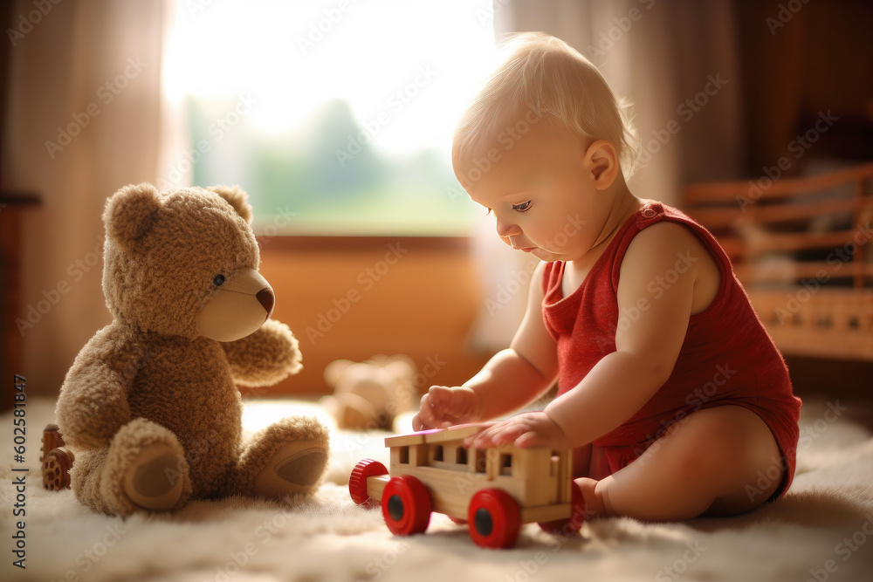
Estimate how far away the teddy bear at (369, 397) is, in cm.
147.1
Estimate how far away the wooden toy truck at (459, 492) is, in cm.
63.9
